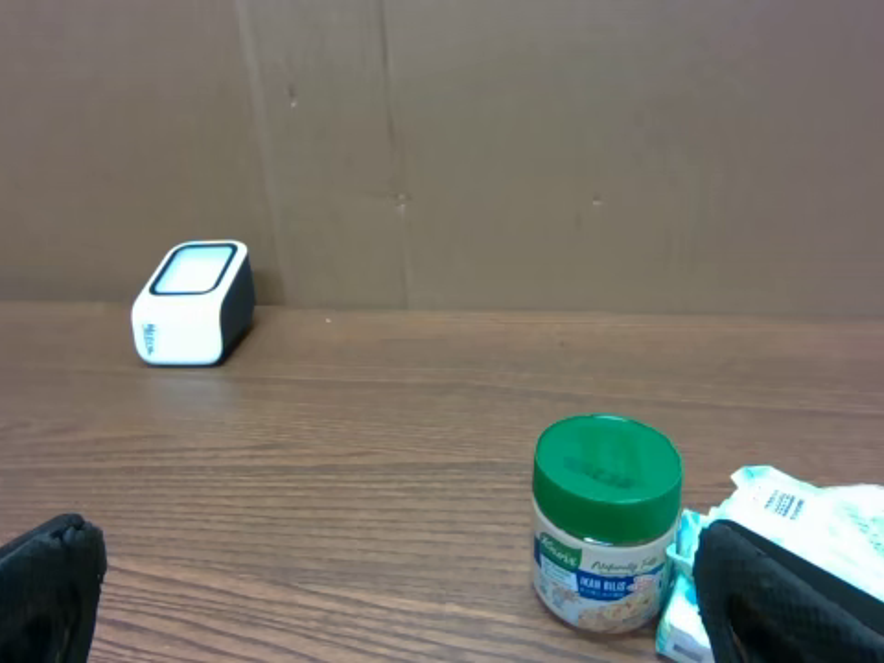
Input: How far is the printed black barcode at pixel (787, 505) displaced sideways from the gripper fingers? Tell me briefly.
Output: 0.166m right, more or less.
Input: How much reach is still needed along the approach axis to get level with the printed black barcode at pixel (787, 505)? Tell me briefly.
Output: About 0.137m along the axis.
